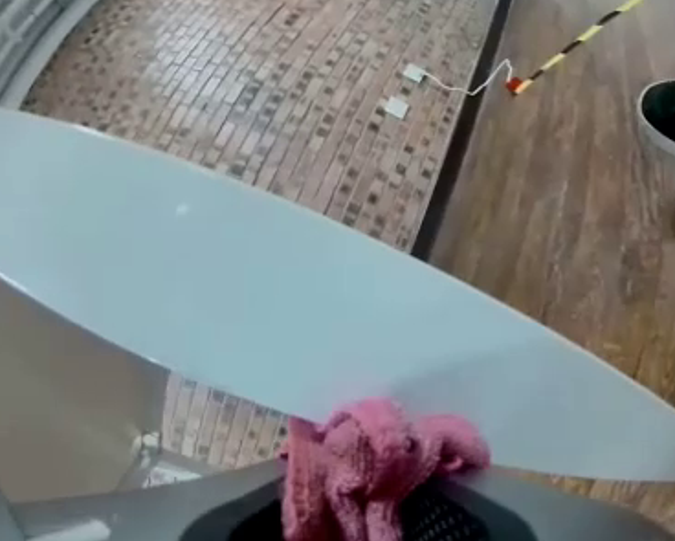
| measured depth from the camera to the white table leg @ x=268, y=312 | 0.083 m |
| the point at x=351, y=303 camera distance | 0.084 m |
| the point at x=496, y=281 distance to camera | 0.641 m |
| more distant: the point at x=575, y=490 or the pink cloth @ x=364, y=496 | The point at x=575, y=490 |
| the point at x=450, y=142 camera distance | 1.230 m |
